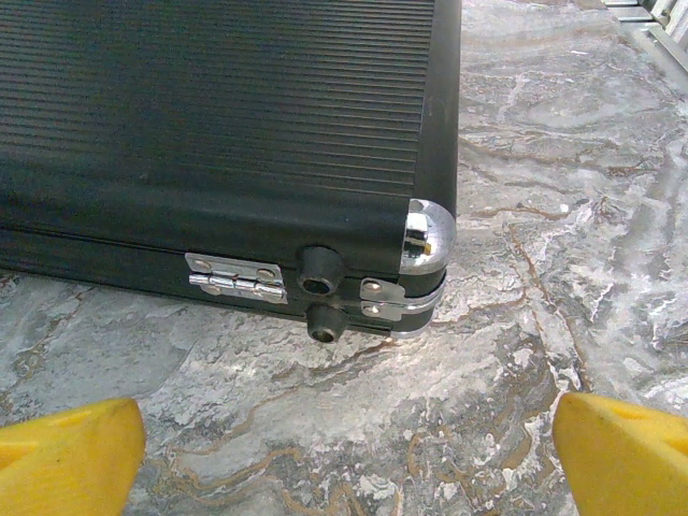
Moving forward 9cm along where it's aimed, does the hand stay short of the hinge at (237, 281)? No
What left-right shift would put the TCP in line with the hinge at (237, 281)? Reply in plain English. 3.6cm left, approximately.
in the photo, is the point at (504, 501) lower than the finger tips Yes.
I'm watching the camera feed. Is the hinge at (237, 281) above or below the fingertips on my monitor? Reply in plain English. The hinge at (237, 281) appears above the fingertips in the image.
